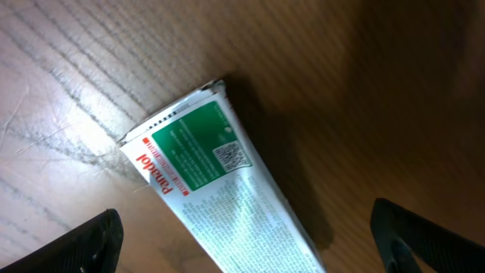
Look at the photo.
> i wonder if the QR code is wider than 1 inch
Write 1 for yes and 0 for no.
0
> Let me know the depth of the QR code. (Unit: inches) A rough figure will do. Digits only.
4
